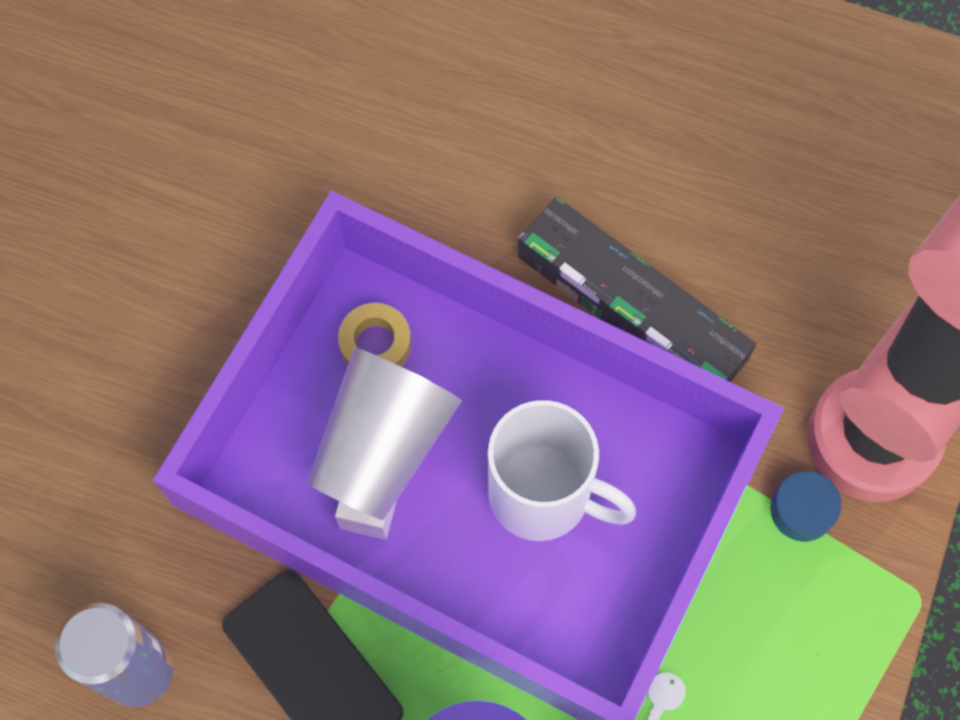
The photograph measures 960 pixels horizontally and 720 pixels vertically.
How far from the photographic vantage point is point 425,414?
1055mm

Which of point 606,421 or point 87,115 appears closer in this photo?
point 606,421

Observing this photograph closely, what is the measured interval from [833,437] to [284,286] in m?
0.429

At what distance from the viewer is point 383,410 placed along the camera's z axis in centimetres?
104.7

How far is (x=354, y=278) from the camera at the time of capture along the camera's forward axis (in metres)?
1.213

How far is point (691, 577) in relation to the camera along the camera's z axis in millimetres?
1057

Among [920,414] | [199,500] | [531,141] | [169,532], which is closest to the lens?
[920,414]

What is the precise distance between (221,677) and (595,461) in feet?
1.057

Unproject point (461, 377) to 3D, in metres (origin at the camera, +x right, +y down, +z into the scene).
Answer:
(-0.015, 0.014, 1.184)

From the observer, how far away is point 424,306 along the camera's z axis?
1205 millimetres

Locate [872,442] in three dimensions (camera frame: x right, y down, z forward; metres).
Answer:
(0.286, 0.060, 1.094)

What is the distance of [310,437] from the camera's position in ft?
3.832

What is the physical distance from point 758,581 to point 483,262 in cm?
33.3

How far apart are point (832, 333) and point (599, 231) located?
204 mm

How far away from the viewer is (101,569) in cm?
113.7

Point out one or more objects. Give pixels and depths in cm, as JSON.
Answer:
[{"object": "can", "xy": [113, 655], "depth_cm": 98.2}, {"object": "box", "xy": [629, 291], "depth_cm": 117.0}]

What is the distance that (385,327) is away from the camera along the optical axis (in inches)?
47.12

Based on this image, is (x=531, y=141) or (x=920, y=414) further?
(x=531, y=141)
